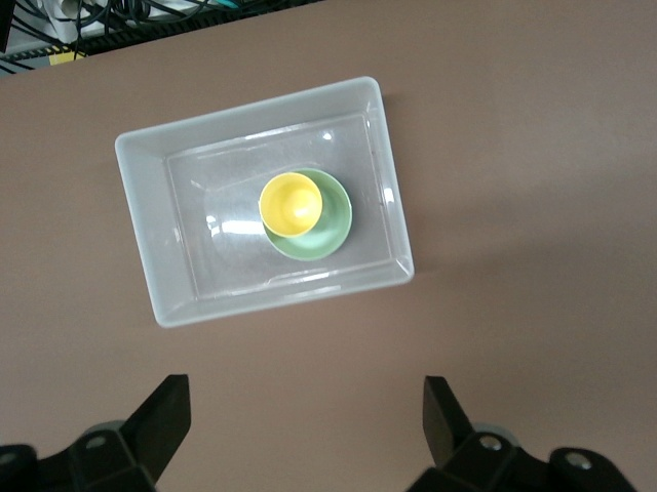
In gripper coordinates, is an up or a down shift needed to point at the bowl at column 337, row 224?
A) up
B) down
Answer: A
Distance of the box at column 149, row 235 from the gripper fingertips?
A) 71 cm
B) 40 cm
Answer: B
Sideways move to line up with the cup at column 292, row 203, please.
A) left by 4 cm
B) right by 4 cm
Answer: A
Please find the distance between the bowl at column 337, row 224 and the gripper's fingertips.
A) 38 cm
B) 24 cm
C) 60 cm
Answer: A
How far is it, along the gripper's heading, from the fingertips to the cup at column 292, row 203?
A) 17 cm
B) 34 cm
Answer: B
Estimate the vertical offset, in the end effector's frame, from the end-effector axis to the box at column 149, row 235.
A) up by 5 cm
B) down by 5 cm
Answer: A
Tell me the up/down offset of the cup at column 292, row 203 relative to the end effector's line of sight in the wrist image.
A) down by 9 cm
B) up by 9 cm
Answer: B
